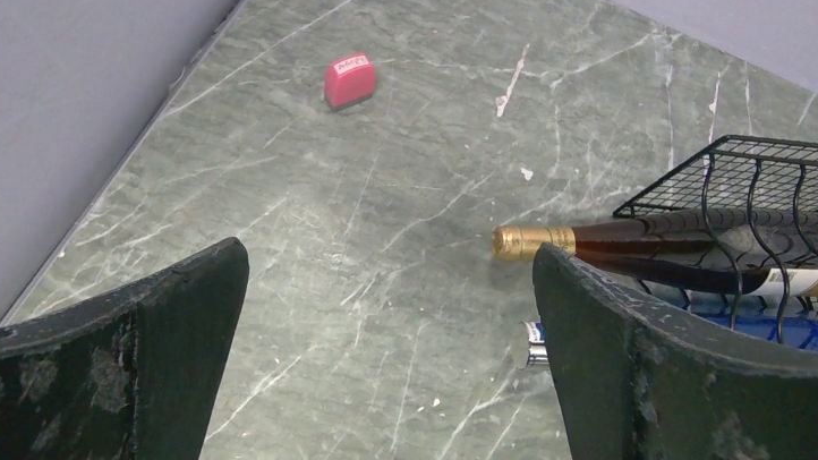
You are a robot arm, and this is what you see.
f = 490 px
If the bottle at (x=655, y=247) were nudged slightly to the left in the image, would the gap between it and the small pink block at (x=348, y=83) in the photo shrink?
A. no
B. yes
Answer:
B.
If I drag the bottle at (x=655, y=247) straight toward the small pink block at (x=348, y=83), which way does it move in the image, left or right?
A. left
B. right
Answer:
A.
